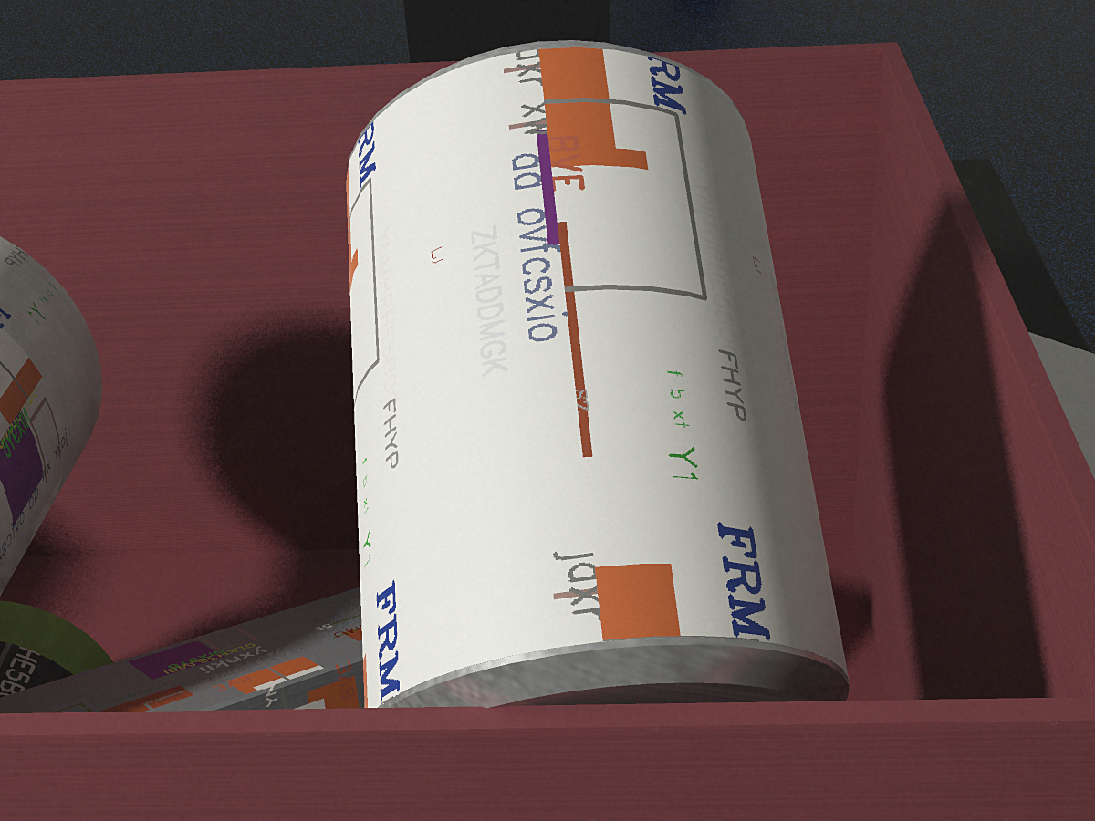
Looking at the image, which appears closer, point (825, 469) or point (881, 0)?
point (825, 469)

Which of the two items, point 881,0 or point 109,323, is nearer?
point 109,323

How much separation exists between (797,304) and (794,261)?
14 mm

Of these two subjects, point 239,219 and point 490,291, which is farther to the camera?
point 239,219

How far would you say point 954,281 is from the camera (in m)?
0.327

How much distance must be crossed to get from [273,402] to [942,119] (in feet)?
6.992

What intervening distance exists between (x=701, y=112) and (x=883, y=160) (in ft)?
0.588

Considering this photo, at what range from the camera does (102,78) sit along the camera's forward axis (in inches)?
16.89

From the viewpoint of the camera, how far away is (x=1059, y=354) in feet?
1.962

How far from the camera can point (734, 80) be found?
42.0cm

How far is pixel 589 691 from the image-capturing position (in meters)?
0.205

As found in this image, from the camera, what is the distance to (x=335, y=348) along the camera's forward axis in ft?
1.547

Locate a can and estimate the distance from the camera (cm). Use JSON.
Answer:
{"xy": [577, 397], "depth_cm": 21.8}

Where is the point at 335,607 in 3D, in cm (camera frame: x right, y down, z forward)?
(-5.2, 4.8, 37.2)

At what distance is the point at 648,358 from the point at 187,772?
0.087 metres

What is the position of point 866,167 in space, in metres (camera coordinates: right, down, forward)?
(0.090, -0.069, 0.432)

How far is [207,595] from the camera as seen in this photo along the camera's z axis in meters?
0.498

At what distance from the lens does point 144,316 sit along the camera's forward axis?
46.8cm
